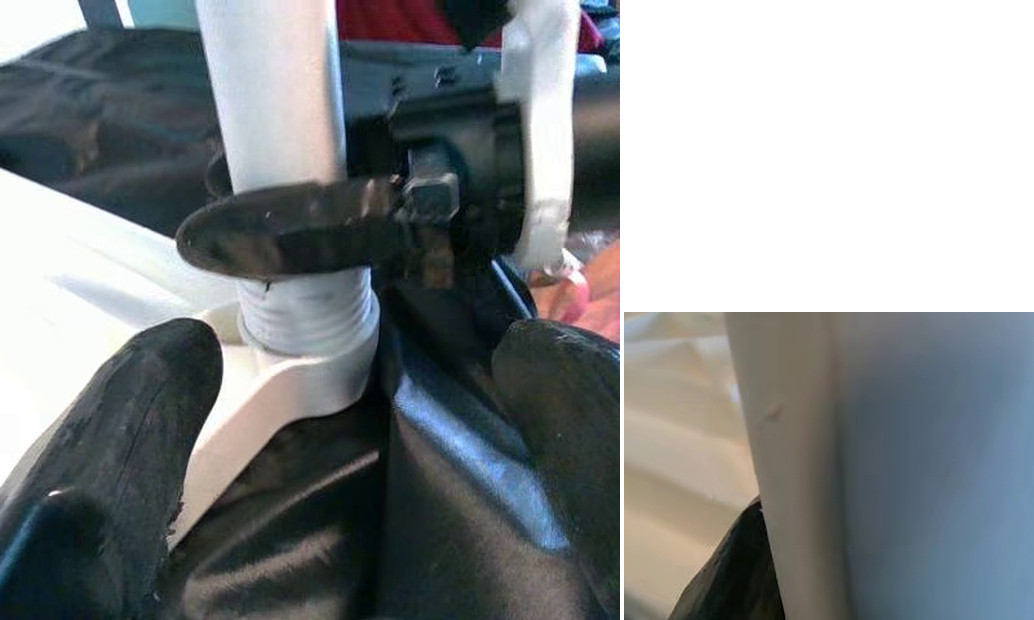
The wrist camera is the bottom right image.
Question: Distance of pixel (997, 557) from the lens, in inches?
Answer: 2.0 inches

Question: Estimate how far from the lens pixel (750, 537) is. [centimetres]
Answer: 6.8 centimetres

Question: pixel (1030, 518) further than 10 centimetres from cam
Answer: nope

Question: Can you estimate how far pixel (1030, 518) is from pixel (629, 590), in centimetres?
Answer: 12.6 centimetres

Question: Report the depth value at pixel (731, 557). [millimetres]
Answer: 66 millimetres

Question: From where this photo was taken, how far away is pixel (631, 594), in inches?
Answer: 5.5 inches

